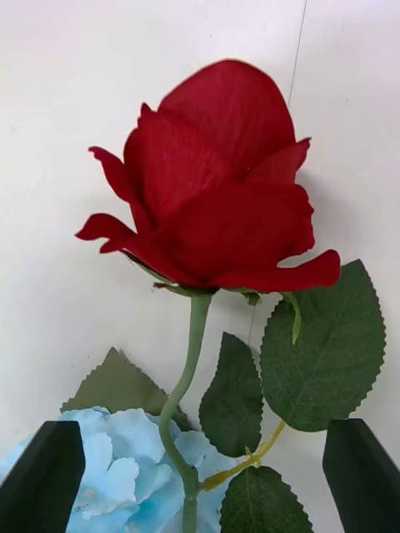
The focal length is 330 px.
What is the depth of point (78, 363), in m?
0.209
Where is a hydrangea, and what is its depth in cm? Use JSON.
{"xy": [128, 475], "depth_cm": 14.4}
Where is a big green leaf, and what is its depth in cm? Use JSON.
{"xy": [339, 348], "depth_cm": 12.1}
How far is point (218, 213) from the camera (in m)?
0.090
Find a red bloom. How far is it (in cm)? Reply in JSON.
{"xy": [214, 180], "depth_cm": 9.1}
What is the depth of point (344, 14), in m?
0.135
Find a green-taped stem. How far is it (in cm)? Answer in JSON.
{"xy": [199, 308], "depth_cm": 12.2}
